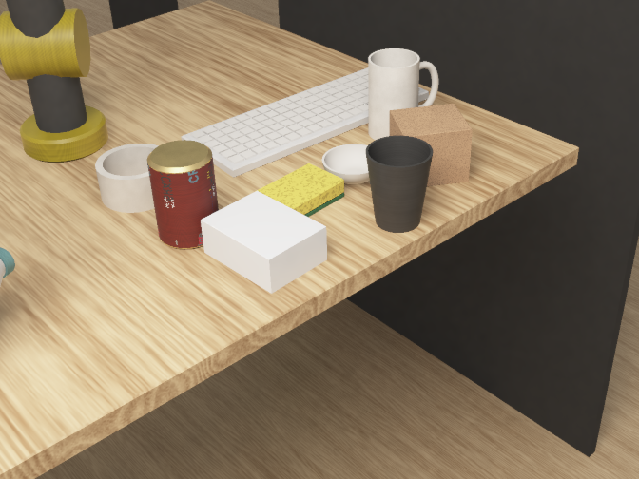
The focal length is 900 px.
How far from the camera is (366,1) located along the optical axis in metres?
1.696

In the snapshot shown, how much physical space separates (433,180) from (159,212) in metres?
0.352

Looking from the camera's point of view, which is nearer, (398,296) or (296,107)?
(296,107)

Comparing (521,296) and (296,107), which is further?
(521,296)

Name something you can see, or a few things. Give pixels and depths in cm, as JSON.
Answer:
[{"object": "sponge", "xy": [306, 189], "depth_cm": 110.4}, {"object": "box", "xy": [440, 136], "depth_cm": 111.2}, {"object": "cup", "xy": [398, 182], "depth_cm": 101.6}, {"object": "bowl", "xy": [347, 162], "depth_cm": 119.4}]

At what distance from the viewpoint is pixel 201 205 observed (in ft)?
3.346

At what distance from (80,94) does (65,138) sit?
66 millimetres

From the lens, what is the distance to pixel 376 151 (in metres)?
1.060

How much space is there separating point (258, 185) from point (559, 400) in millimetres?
868

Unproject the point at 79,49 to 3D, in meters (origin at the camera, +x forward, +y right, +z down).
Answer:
(1.180, -0.317, -0.250)

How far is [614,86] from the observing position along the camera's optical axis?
4.451 ft

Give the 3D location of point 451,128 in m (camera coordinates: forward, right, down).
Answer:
(1.117, 0.164, -0.138)

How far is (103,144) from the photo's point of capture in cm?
126.3

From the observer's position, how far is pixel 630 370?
6.325ft

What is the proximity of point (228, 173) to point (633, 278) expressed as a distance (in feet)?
4.437

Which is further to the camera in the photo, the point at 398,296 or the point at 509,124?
the point at 398,296

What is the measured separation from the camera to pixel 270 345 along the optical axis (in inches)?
79.92

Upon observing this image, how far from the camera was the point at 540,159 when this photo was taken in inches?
47.27
